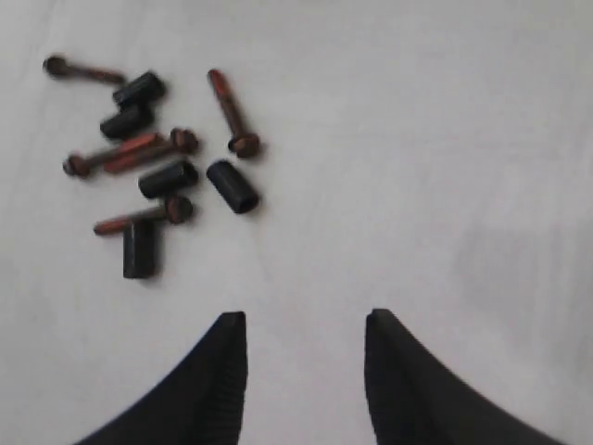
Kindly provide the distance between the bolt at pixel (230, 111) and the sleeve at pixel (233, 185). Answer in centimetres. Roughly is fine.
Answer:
Close to 5 cm.
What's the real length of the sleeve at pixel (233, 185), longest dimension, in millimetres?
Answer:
around 37 mm
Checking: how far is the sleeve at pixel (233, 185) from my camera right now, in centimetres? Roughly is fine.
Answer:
About 27 cm from the camera.
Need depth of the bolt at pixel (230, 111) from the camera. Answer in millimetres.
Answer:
It's 289 mm away.
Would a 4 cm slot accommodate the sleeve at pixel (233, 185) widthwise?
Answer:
yes
